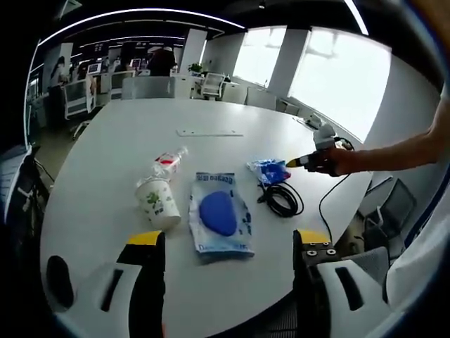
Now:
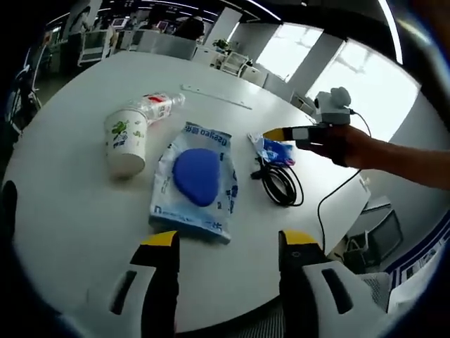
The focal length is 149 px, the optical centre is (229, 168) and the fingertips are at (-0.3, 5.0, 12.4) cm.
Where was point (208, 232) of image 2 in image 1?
[238, 252]
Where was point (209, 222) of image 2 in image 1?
[237, 246]
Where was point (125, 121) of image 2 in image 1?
[155, 191]
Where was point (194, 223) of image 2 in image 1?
[228, 249]
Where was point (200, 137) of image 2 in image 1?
[210, 182]
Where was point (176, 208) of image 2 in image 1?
[212, 242]
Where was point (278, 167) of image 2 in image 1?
[277, 185]
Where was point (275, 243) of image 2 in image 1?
[291, 244]
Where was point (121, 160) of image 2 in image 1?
[164, 221]
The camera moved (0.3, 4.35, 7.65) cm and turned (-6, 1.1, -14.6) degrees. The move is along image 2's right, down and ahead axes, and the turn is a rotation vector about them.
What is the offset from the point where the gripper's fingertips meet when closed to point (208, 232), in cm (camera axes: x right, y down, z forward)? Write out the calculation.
Same point in image 1: (238, 252)
Lens distortion: too large to triangulate
Estimated depth ≈ 16.3 cm
Right of the camera ≈ -2.5 cm
Down from the camera ≈ 7.6 cm
From the fingertips = (right, down, depth) - fingertips = (-2.5, 7.6, 16.3) - (-0.3, 5.0, 12.4) = (-2.2, 2.6, 3.9) cm
Between the fingers? no
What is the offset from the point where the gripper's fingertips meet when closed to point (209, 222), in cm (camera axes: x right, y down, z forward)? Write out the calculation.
Same point in image 1: (237, 246)
Lens distortion: small
Corrected for the turn = (237, 246) rotated by (6, -1.1, 14.6) degrees = (217, 226)
Disparity in x = 217 - 209 = 8 px, too small to triangulate
Estimated depth ≈ 18.0 cm
Right of the camera ≈ -2.5 cm
Down from the camera ≈ 7.0 cm
From the fingertips = (right, down, depth) - fingertips = (-2.5, 7.0, 18.0) - (-0.3, 5.0, 12.4) = (-2.2, 2.0, 5.6) cm
Between the fingers? no
